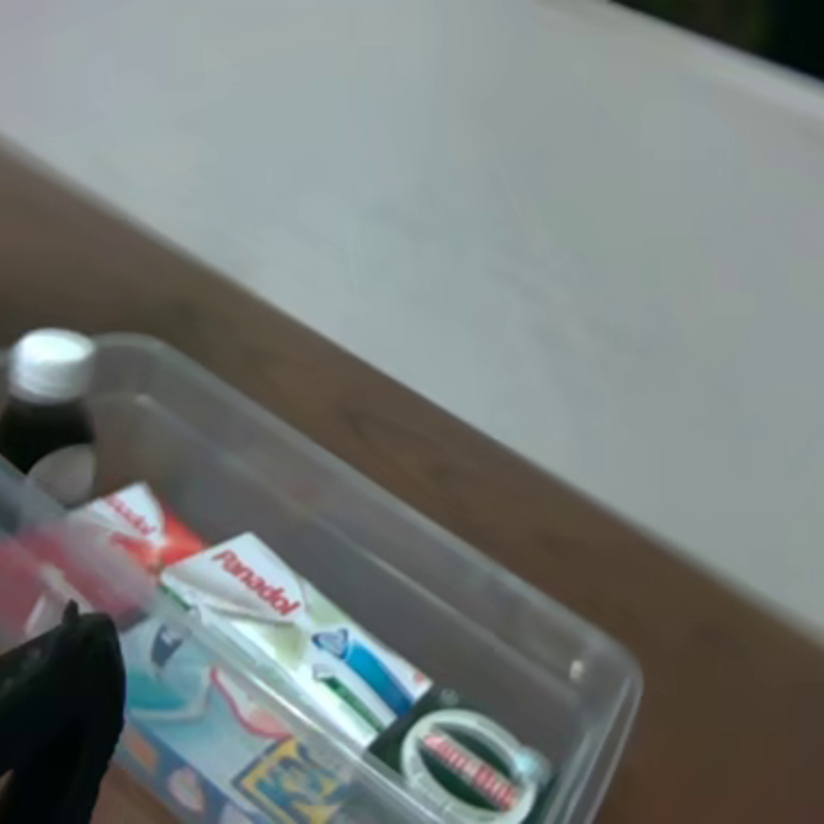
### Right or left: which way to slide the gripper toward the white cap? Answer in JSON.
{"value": "left"}

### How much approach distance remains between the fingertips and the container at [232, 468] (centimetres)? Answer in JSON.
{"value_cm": 27.8}

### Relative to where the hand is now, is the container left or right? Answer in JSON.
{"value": "left"}

